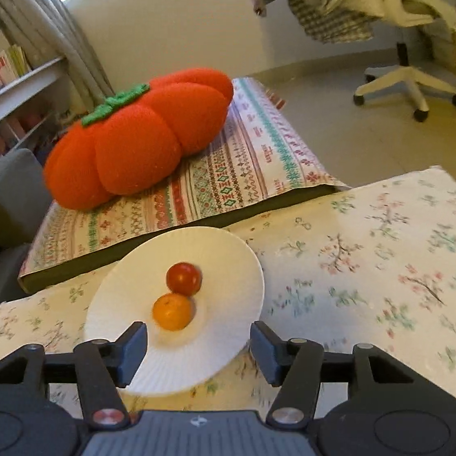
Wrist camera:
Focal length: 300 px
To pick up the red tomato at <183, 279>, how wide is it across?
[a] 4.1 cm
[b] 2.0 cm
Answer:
[a] 4.1 cm
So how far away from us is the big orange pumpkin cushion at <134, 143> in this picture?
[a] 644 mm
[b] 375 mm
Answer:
[b] 375 mm
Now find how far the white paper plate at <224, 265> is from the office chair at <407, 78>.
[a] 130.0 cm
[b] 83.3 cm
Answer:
[a] 130.0 cm
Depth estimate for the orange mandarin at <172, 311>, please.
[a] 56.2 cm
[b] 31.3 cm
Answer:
[b] 31.3 cm
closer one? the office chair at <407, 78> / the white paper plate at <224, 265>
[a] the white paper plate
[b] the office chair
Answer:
[a] the white paper plate
